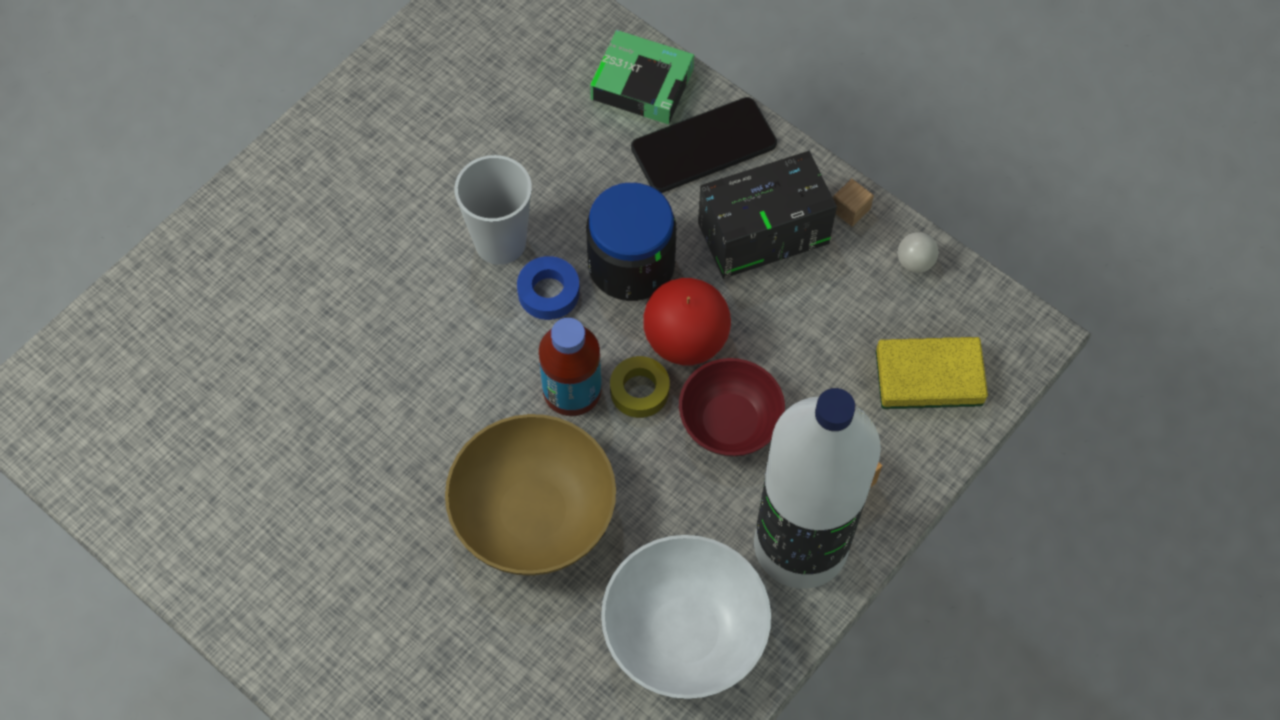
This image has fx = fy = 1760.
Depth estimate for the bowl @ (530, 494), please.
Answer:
It's 5.4 ft away.
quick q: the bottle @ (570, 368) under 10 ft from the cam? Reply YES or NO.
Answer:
YES
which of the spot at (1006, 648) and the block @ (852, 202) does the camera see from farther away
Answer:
The spot at (1006, 648), it's more distant.
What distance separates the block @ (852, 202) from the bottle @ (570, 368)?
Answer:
About 1.2 ft, straight-line.
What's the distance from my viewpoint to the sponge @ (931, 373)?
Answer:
It's about 5.5 ft away.
